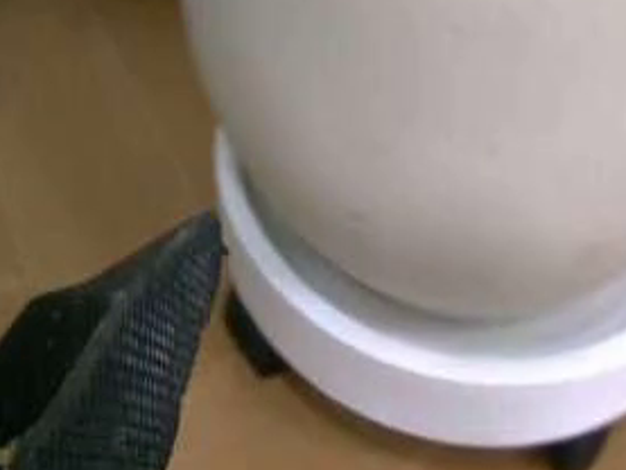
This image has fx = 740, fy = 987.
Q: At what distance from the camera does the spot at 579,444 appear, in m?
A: 0.47 meters
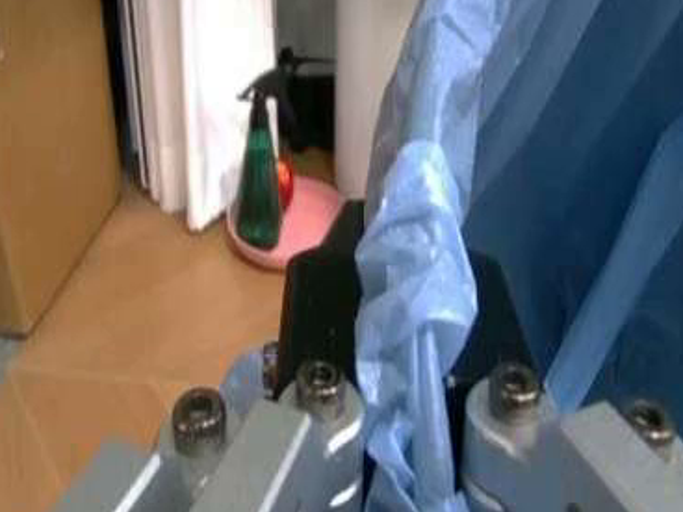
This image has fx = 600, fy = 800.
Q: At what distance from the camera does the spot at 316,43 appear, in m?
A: 1.39 meters
